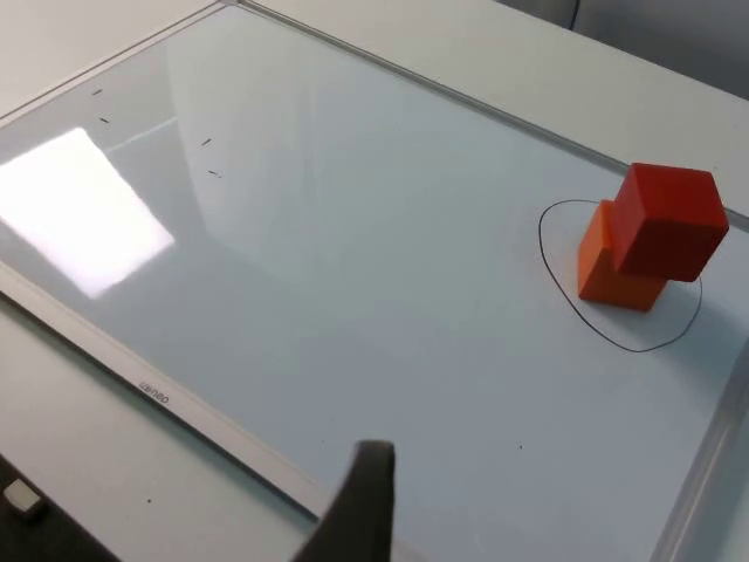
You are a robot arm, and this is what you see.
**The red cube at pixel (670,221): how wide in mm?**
70 mm

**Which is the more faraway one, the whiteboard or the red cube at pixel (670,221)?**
the whiteboard

